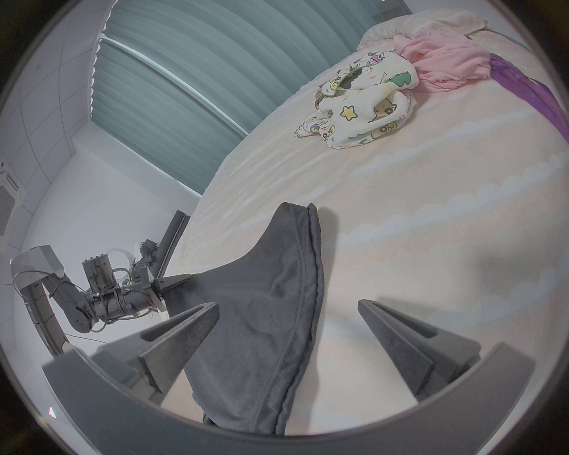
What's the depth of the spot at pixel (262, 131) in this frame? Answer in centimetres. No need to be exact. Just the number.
75

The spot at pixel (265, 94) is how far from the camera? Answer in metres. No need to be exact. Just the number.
1.14

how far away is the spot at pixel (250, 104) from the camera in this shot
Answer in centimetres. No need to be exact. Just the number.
124

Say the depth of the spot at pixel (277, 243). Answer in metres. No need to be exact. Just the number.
0.17

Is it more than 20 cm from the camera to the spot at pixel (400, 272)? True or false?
false

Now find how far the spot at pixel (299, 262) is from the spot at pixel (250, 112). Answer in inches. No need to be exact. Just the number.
67

